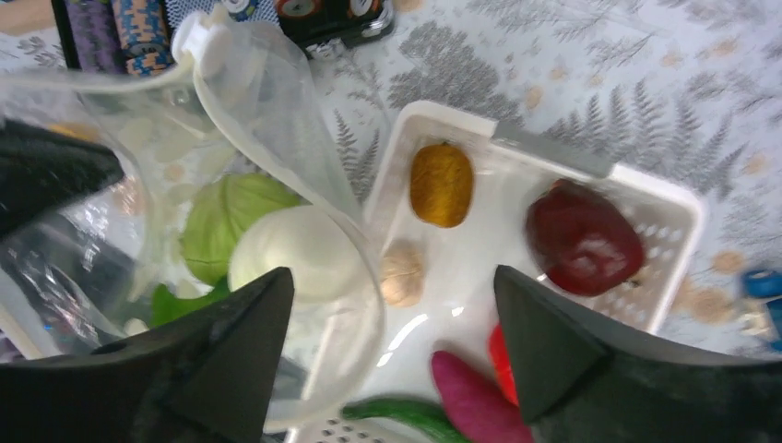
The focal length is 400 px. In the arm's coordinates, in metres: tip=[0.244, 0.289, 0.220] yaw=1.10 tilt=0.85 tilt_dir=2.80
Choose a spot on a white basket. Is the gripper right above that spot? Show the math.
White basket: pixel (460, 269)
Going straight down, the gripper lands at: (430, 238)
Error right in the picture ≈ 0.027 m
Error up in the picture ≈ -0.028 m
Picture right, in the arm's axes = (cos(yaw), sin(yaw)) = (cos(1.10), sin(1.10)) = (0.454, 0.891)
Picture up, in the arm's axes = (-sin(yaw), cos(yaw)) = (-0.891, 0.454)
Move = error right * picture right + error up * picture up = 0.027 * (0.454, 0.891) + (-0.028) * (-0.891, 0.454) = (0.037, 0.011) m
Target = tip + move = (0.244, 0.289) + (0.037, 0.011) = (0.281, 0.300) m
Length of the move = sqrt(0.037^2 + 0.011^2) = 0.039 m
Lined up (within 0.02 m)? 0.039 >= 0.02, so no
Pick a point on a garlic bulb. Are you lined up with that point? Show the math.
Garlic bulb: pixel (403, 258)
Going straight down, the gripper lands at: (430, 238)
Error right in the picture ≈ -0.020 m
Error up in the picture ≈ -0.014 m
Picture right, in the arm's axes = (cos(yaw), sin(yaw)) = (cos(1.10), sin(1.10)) = (0.454, 0.891)
Picture up, in the arm's axes = (-sin(yaw), cos(yaw)) = (-0.891, 0.454)
Move = error right * picture right + error up * picture up = -0.020 * (0.454, 0.891) + (-0.014) * (-0.891, 0.454) = (0.003, -0.024) m
Target = tip + move = (0.244, 0.289) + (0.003, -0.024) = (0.247, 0.265) m
Length of the move = sqrt(0.003^2 + (-0.024)^2) = 0.024 m
Lined up (within 0.02 m)? 0.024 >= 0.02, so no
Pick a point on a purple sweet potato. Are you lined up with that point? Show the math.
Purple sweet potato: pixel (484, 415)
Going straight down, the gripper lands at: (430, 238)
Error right in the picture ≈ 0.046 m
Error up in the picture ≈ -0.139 m
Picture right, in the arm's axes = (cos(yaw), sin(yaw)) = (cos(1.10), sin(1.10)) = (0.454, 0.891)
Picture up, in the arm's axes = (-sin(yaw), cos(yaw)) = (-0.891, 0.454)
Move = error right * picture right + error up * picture up = 0.046 * (0.454, 0.891) + (-0.139) * (-0.891, 0.454) = (0.145, -0.022) m
Target = tip + move = (0.244, 0.289) + (0.145, -0.022) = (0.389, 0.267) m
Length of the move = sqrt(0.145^2 + (-0.022)^2) = 0.147 m
Lined up (within 0.02 m)? 0.147 >= 0.02, so no
